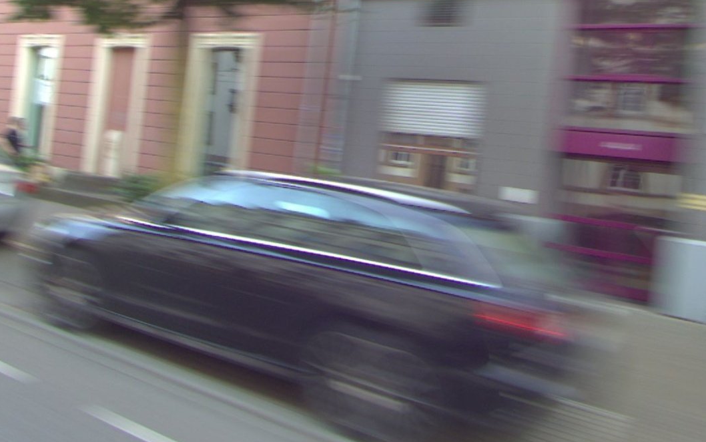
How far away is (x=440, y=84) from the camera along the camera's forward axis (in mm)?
11163

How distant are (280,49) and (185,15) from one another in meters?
5.51

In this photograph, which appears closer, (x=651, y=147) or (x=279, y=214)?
(x=279, y=214)

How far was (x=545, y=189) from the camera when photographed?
10.5 m

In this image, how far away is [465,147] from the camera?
11.3 meters

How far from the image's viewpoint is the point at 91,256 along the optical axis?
5203mm

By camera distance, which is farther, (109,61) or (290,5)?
(109,61)

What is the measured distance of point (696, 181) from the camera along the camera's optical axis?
9023 mm

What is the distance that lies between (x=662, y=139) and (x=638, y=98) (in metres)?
1.60

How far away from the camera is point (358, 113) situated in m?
12.0

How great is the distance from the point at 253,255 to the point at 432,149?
7185 mm

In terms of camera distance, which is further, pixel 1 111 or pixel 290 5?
pixel 1 111

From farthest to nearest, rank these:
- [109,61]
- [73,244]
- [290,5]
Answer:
[109,61] > [290,5] > [73,244]

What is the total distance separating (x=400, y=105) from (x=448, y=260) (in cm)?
788

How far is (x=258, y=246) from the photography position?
4.48m

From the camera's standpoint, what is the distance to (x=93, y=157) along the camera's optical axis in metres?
15.9

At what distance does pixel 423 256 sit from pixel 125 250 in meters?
2.44

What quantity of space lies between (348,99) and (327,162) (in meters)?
1.20

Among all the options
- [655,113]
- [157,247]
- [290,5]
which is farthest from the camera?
[655,113]

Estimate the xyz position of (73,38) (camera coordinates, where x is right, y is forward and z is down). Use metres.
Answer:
(-6.98, 16.33, -4.40)

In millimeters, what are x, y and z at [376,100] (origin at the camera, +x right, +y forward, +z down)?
(436, 11739, -2092)

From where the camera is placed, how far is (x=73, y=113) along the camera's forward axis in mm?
16268

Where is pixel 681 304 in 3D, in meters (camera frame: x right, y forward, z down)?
(4.52, 9.05, 1.09)
